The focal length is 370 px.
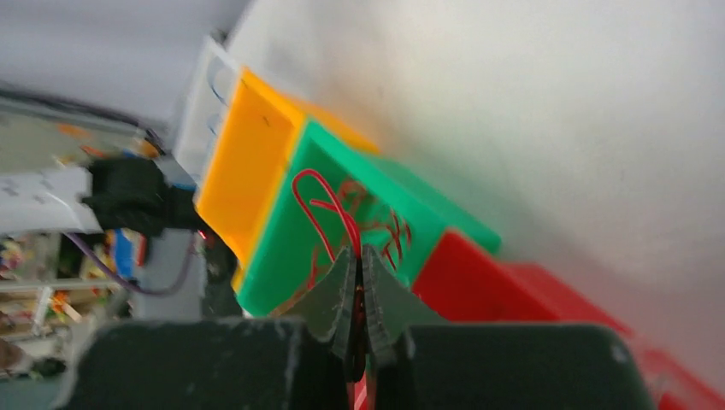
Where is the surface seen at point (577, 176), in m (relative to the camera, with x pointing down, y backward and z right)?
(-0.016, -0.178, 0.104)

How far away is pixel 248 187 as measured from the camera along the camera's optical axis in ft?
1.149

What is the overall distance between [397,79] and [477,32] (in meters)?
0.067

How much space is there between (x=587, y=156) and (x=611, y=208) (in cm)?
2.7

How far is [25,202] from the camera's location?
15.78 inches

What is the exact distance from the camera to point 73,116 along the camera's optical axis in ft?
2.251

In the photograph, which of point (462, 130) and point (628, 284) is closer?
point (628, 284)

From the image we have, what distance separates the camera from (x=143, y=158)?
0.454 meters

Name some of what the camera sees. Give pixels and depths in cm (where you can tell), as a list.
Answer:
- green bin [274,257]: 25.3 cm
- red strand [329,206]

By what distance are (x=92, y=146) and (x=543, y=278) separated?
88.4 centimetres

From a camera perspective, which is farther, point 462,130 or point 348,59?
point 348,59

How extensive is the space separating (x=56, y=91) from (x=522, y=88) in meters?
0.784

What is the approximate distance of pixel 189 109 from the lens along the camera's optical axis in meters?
0.401

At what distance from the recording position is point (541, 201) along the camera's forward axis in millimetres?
190

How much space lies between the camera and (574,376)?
0.030 metres

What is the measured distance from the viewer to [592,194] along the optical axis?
173 millimetres

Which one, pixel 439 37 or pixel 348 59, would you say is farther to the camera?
pixel 348 59

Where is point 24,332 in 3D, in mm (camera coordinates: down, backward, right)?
(882, -2596, -2402)
